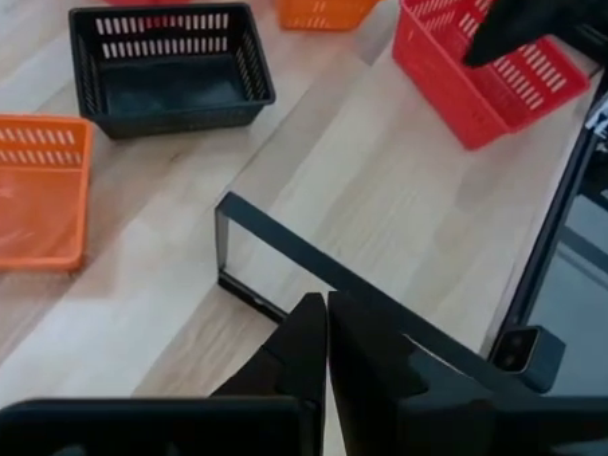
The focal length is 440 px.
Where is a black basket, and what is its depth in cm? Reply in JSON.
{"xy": [171, 69], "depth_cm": 42.3}
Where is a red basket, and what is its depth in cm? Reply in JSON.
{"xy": [439, 24], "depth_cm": 43.8}
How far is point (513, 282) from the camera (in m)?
0.400
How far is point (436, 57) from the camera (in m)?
0.380
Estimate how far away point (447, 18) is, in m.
0.437
